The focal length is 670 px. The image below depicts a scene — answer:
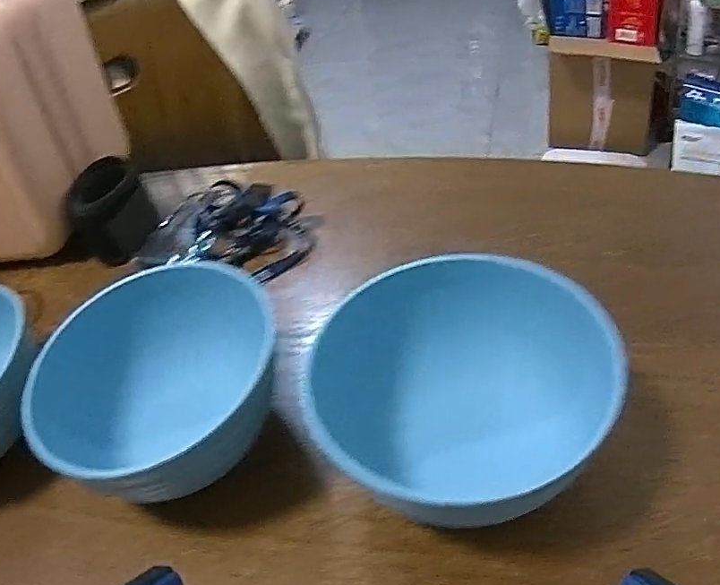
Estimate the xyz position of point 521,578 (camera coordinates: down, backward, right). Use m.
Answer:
(0.138, -0.297, 0.079)

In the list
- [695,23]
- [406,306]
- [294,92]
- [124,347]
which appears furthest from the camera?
[695,23]

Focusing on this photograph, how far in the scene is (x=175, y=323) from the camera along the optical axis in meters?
0.413

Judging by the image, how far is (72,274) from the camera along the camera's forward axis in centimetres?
55.6

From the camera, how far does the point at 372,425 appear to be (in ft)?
1.160

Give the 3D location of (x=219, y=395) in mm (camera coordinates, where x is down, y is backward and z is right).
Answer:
(62, -403, -87)

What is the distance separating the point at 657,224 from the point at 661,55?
154.4 cm

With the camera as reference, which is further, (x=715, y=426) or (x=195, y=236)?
(x=195, y=236)

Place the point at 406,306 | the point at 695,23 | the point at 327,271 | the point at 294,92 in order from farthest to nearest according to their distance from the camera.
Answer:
the point at 695,23, the point at 294,92, the point at 327,271, the point at 406,306

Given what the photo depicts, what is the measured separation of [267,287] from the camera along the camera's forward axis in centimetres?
48.9

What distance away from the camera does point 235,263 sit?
1.697ft

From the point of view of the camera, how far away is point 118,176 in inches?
21.67

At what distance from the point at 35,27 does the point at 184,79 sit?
0.843 ft

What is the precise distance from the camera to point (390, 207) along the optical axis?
537 mm

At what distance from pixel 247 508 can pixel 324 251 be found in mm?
219

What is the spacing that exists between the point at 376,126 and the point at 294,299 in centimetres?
186.7

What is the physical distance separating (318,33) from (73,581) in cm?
308.5

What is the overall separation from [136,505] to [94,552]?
0.039 meters

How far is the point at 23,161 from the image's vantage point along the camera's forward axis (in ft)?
1.621

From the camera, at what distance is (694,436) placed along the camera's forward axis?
13.25 inches

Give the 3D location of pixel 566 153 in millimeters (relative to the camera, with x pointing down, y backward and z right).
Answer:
(-434, -1914, 608)

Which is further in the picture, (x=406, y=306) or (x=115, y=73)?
(x=115, y=73)

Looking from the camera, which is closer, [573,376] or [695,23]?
[573,376]
